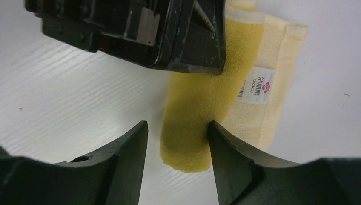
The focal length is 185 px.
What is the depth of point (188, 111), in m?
0.138
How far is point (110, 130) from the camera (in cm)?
16.2
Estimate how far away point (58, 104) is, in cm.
15.0
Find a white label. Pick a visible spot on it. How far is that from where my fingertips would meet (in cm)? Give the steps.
Where the fingertips would meet: pixel (177, 124), depth: about 15.0 cm
White label: pixel (257, 85), depth: about 16.3 cm
Ahead = object depth - fingertip depth = 16.3 - 15.0 = 1.3 cm
Right of the fingertips: about 7.1 cm
Down from the fingertips: about -3.2 cm
Total distance = sqrt(ahead^2 + right^2 + down^2) = sqrt(1.3^2 + 7.1^2 + (-3.2)^2) = 7.9 cm
